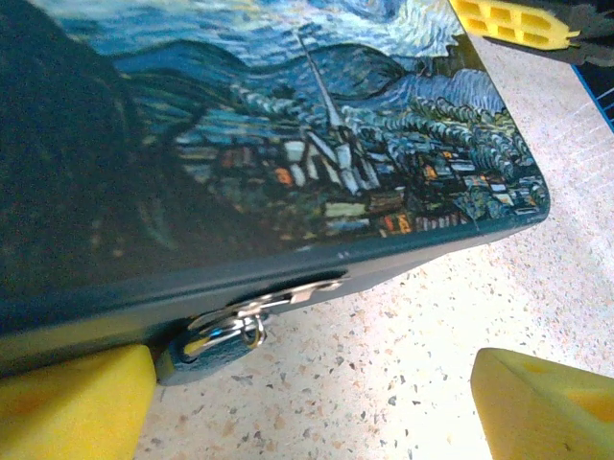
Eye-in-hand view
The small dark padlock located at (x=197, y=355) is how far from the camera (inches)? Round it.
3 in.

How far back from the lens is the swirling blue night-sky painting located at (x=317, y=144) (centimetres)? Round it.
6 cm.

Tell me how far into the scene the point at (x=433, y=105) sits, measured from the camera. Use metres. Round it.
0.09 m.

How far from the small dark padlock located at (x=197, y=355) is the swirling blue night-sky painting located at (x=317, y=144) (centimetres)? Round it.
5 cm.

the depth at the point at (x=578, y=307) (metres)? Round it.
0.24 m.

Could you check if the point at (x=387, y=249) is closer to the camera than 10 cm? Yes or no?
Yes.

